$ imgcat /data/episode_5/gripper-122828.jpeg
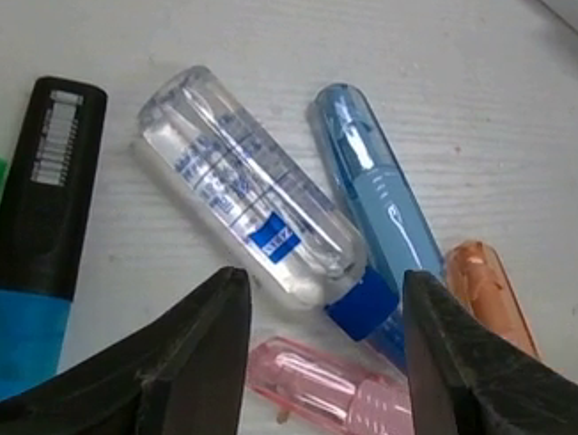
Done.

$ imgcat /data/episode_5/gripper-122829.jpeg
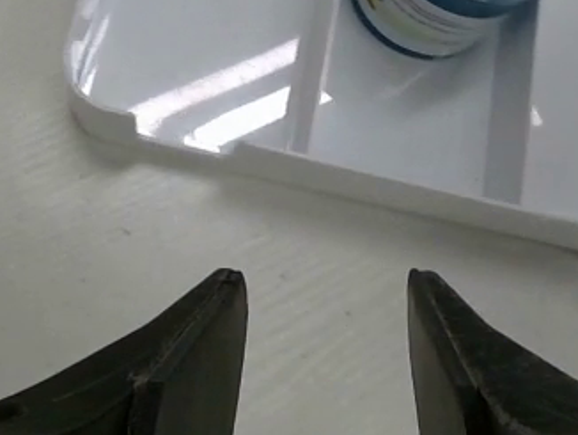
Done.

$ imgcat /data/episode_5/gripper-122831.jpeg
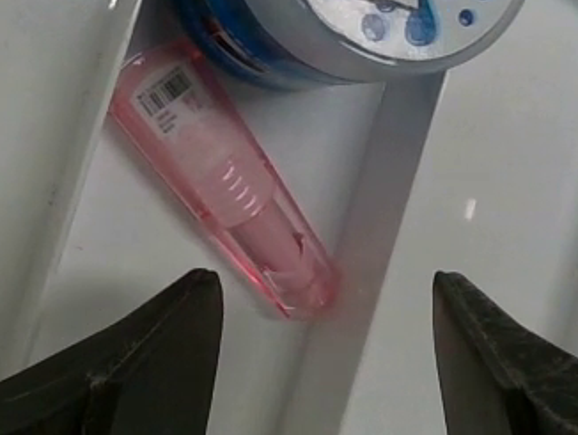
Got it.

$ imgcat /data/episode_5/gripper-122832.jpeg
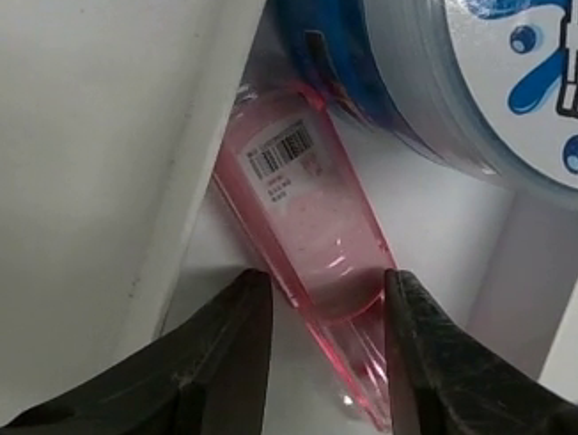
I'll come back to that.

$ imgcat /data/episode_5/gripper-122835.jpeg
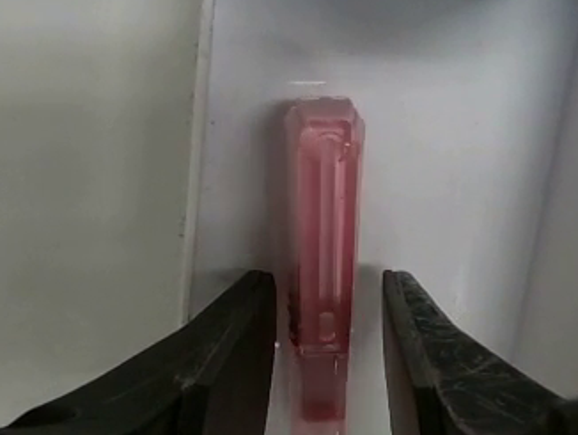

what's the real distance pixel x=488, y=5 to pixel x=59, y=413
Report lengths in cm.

11.0 cm.

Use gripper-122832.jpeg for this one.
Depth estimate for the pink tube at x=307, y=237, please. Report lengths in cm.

14.2 cm.

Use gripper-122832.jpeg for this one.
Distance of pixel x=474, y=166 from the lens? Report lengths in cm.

9.3 cm.

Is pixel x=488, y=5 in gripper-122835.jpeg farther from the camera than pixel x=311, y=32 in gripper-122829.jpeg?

Nope.

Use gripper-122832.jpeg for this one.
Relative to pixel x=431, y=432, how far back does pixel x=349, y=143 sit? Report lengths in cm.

8.4 cm.

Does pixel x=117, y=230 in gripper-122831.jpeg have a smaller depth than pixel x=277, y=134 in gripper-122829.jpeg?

Yep.

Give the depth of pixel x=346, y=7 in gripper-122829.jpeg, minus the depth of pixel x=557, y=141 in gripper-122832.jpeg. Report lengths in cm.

19.2 cm.

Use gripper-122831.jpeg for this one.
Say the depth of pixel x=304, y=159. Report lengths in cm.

20.5 cm.

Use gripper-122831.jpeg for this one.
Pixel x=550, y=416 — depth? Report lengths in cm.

6.8 cm.

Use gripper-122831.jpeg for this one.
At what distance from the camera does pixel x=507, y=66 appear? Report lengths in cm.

22.7 cm.

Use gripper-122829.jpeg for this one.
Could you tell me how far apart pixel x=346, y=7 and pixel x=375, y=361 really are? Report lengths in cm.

13.9 cm.

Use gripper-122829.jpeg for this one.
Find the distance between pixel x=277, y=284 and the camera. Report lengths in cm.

25.4 cm.

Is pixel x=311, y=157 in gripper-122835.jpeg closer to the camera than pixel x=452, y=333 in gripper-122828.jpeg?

Nope.

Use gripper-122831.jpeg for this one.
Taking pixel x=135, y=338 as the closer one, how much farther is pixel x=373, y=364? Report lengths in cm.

11.8 cm.

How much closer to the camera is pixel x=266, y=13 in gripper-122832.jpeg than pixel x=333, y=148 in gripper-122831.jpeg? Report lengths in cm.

6.8 cm.

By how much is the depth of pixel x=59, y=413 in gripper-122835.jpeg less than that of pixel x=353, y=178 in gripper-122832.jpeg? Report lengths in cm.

6.8 cm.

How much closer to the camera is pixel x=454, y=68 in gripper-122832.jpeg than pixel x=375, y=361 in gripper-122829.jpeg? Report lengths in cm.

17.9 cm.

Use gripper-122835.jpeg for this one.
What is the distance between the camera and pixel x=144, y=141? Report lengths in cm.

14.3 cm.

